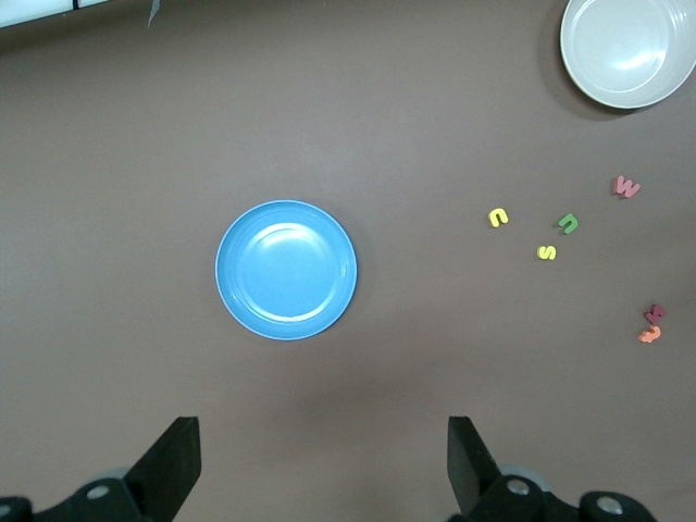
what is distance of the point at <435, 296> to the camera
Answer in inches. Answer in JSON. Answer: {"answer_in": 24.5}
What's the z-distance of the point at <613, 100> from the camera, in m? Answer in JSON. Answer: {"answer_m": 0.592}
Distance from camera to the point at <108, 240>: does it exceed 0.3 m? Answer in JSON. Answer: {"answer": true}
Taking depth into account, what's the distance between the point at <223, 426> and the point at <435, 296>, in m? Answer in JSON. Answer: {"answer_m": 0.373}
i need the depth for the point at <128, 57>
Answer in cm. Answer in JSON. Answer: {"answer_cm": 58.7}
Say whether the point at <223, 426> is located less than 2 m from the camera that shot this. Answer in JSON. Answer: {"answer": true}
